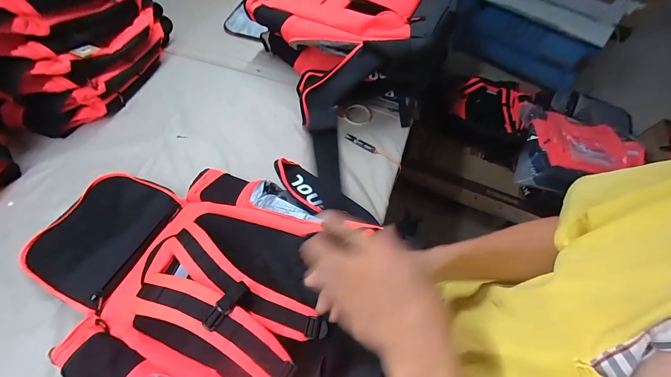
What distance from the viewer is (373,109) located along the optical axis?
93.2 centimetres

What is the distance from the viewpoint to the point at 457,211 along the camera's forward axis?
1.469m

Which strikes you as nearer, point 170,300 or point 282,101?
point 170,300

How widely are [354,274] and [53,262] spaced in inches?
28.32

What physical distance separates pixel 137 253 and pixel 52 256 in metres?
0.183

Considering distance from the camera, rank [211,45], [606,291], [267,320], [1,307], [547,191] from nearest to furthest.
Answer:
[606,291]
[267,320]
[1,307]
[547,191]
[211,45]

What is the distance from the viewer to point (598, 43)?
6.713 ft

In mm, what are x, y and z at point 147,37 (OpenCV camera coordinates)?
(-576, -463, 907)

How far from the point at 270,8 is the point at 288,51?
128 mm

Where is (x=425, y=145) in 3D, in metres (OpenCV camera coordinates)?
(0.450, -0.214, 1.486)

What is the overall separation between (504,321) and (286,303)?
1.011 feet

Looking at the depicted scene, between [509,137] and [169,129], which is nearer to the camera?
[169,129]

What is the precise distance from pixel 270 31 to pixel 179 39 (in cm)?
103.9

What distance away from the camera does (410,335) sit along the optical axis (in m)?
0.243

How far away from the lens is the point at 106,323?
1.870ft

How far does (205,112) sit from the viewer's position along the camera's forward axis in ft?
2.957

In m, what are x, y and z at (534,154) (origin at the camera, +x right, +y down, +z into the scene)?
(0.967, -0.167, 1.440)

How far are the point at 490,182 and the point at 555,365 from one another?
151.9 cm

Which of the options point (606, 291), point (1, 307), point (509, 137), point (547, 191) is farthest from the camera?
point (509, 137)

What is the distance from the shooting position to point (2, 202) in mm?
724

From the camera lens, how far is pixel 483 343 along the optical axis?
0.309 meters

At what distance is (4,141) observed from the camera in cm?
78.9

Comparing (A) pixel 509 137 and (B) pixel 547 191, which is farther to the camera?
(A) pixel 509 137
